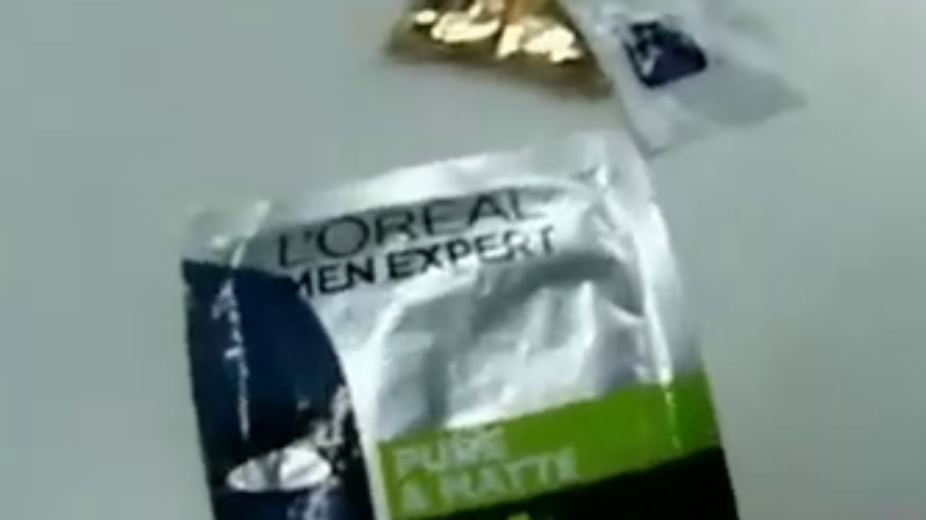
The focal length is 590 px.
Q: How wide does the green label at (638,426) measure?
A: About 1.8 cm
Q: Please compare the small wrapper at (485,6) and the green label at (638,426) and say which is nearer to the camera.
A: The green label
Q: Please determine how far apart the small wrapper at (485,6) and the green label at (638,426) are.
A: About 12.6 cm
